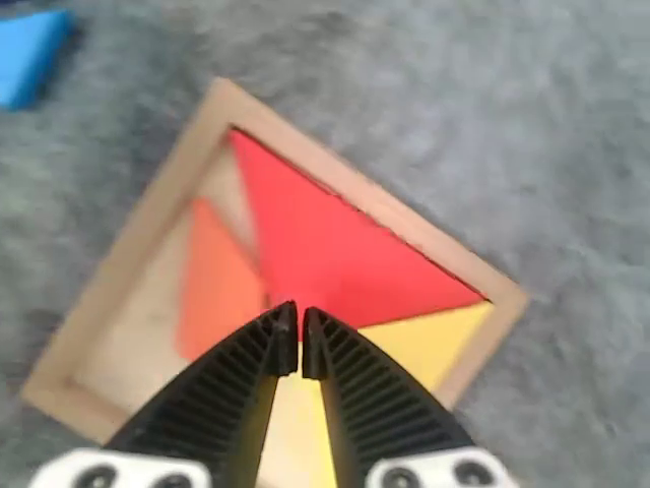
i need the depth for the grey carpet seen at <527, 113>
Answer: 156mm
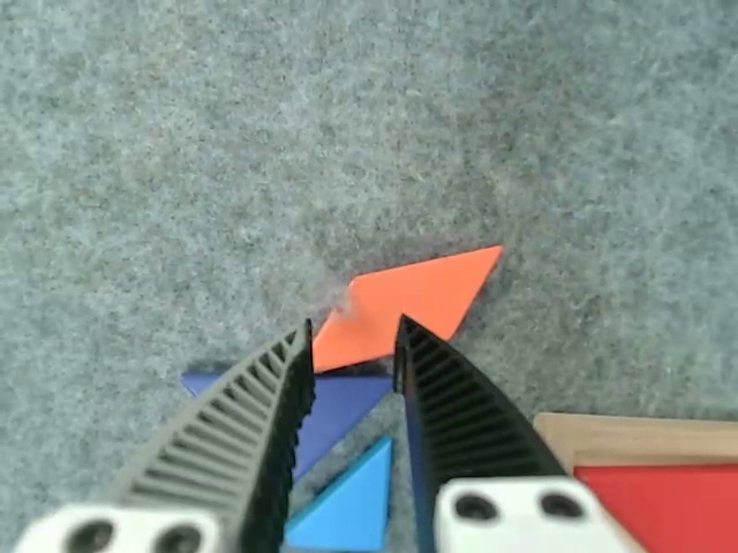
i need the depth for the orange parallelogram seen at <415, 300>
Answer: 160mm
